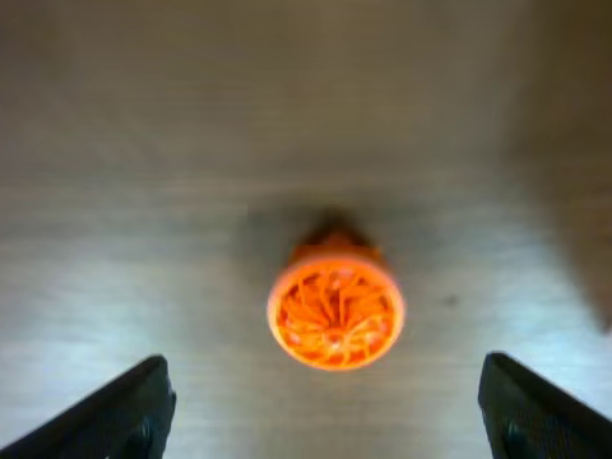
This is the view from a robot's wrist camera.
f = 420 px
<question>What forward distance along the gripper's axis separates the fingertips from the small orange toy?</question>
<answer>Roughly 51 mm.</answer>
<question>For alignment with the small orange toy, what lateral step should the arm take?</question>
<answer>Should be 3 mm to the right.</answer>
